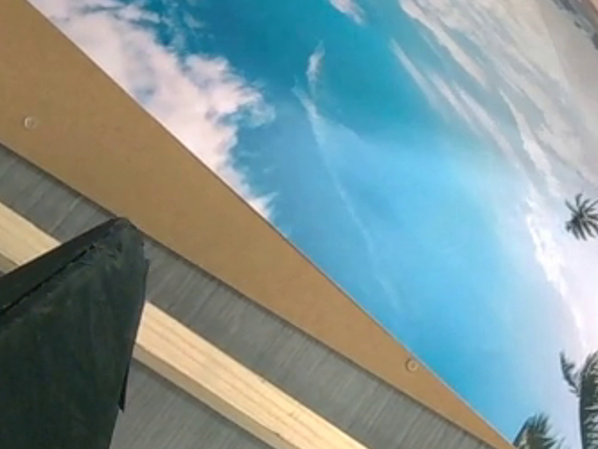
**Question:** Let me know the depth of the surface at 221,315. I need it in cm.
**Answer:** around 33.3 centimetres

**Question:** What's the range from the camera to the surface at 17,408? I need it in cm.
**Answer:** around 10.4 centimetres

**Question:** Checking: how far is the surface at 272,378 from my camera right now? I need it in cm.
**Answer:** around 33.6 centimetres

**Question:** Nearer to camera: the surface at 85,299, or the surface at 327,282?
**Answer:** the surface at 85,299

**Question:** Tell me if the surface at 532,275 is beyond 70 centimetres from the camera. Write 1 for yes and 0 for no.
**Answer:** 0

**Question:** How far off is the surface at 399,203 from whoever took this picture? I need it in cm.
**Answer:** around 35.5 centimetres

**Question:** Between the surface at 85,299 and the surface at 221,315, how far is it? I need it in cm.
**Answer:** around 21.0 centimetres

